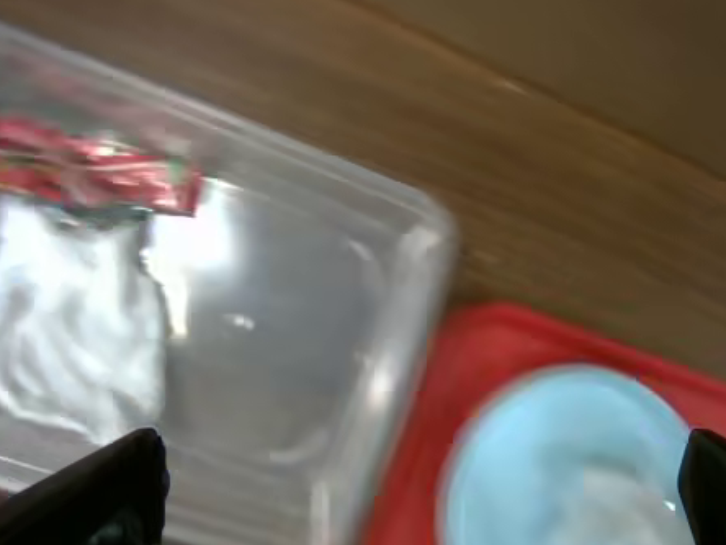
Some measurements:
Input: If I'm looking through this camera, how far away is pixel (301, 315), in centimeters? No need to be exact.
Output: 35
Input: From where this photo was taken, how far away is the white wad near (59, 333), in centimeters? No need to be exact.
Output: 32
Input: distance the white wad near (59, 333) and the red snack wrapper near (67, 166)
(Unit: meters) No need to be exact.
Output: 0.10
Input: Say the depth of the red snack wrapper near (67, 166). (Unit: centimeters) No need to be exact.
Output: 34
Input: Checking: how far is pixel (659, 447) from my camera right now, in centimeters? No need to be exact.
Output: 34
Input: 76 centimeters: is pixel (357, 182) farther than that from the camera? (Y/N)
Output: N
